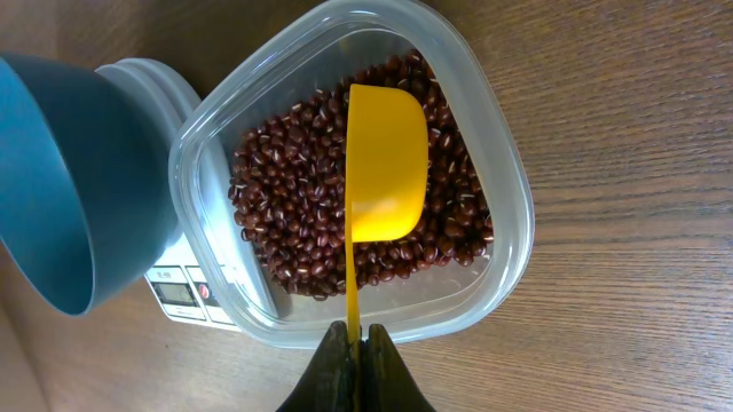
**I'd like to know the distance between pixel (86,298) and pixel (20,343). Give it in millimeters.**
813 mm

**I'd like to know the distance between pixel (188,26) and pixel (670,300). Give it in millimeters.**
315 mm

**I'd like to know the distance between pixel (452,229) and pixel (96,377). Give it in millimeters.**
676 mm

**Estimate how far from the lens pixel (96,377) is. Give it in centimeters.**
58.4 cm

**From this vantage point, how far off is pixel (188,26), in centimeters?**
25.7 cm

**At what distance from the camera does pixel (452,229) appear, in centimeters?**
16.8 cm

